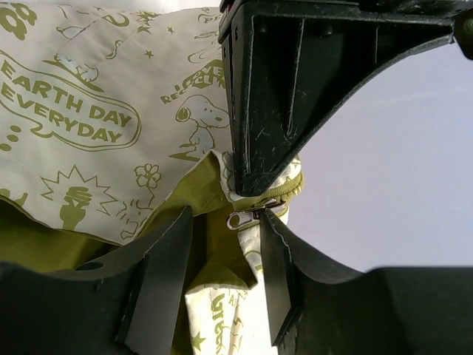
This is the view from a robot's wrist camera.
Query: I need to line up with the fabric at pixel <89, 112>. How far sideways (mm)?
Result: left 95
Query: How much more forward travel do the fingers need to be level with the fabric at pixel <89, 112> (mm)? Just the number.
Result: 79
